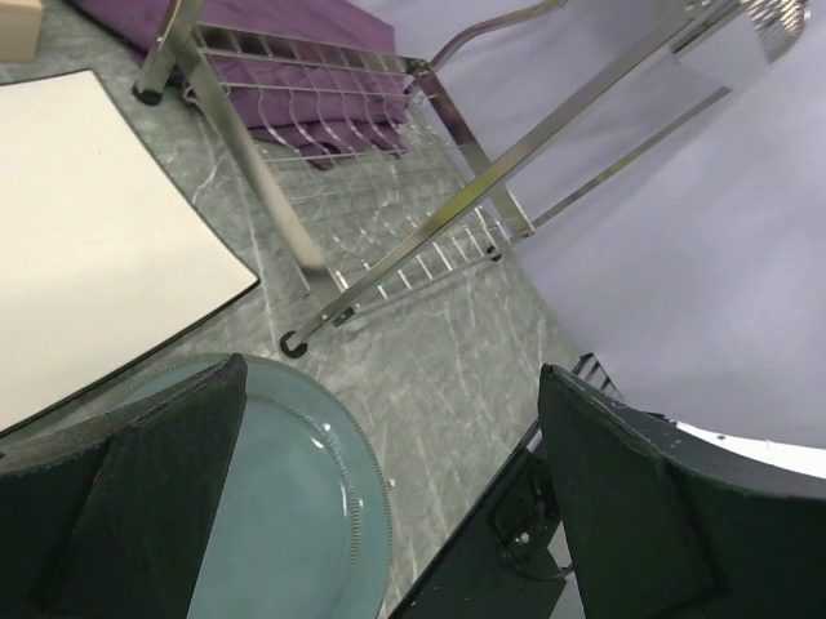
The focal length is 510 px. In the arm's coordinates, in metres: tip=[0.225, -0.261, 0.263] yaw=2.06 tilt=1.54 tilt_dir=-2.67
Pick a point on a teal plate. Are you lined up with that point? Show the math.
Teal plate: at (300, 540)
Going straight down, the gripper lands at: (143, 528)
Offset right in the picture ≈ 0.101 m
Offset up in the picture ≈ 0.009 m, ignoring height (the point only appears below the landing spot because of the viewpoint)
Picture right, in the arm's axes = (cos(yaw), sin(yaw)) = (cos(2.06), sin(2.06)) = (-0.470, 0.883)
Picture up, in the arm's axes = (-sin(yaw), cos(yaw)) = (-0.883, -0.470)
Move = offset right * picture right + offset up * picture up = 0.101 * (-0.470, 0.883) + 0.009 * (-0.883, -0.470) = (-0.055, 0.085) m
New position = tip + move = (0.225, -0.261) + (-0.055, 0.085) = (0.170, -0.176) m
Length of the move = sqrt((-0.055)^2 + 0.085^2) = 0.101 m
Lined up (within 0.02 m)? 0.101 >= 0.02, so no
